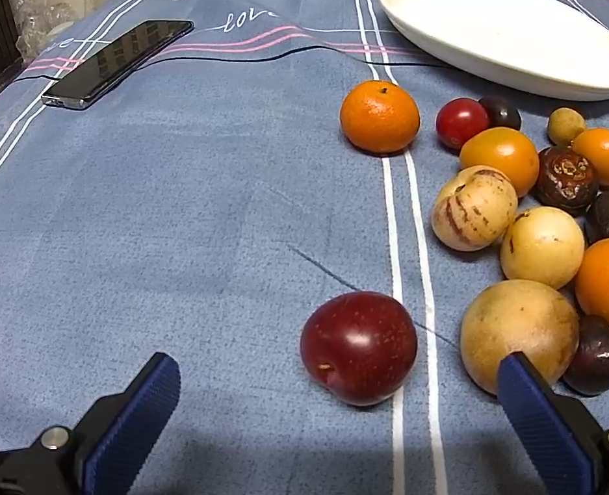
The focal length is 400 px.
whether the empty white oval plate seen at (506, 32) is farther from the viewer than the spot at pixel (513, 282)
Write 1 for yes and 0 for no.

1

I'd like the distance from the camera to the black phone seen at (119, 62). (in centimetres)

31

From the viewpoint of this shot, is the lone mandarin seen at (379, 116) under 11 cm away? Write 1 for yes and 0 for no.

0

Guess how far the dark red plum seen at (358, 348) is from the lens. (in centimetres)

12

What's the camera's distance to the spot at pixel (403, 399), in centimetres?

14

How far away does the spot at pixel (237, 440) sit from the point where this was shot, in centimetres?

13

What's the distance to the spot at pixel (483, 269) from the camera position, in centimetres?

17

